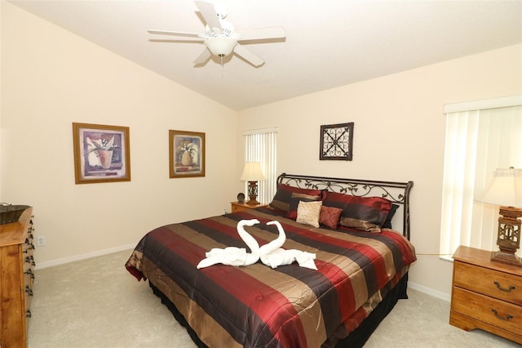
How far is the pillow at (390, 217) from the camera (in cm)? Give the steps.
Opposite edges: (396, 204), (386, 228)
True size: about 28.5 cm
Apparent size = sqrt((396 - 386)^2 + (228 - 204)^2) = 26 px
Focal length: about 250 px
Depth = focal length * true size / apparent size = 250 * 28.5 / 26 = 274.0 cm
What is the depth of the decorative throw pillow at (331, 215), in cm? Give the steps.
Opposite edges: (332, 206), (327, 228)
True size: about 24.2 cm
Apparent size = sqrt((332 - 327)^2 + (228 - 206)^2) = 23 px
Depth = focal length * true size / apparent size = 250 * 24.2 / 23 = 263.0 cm
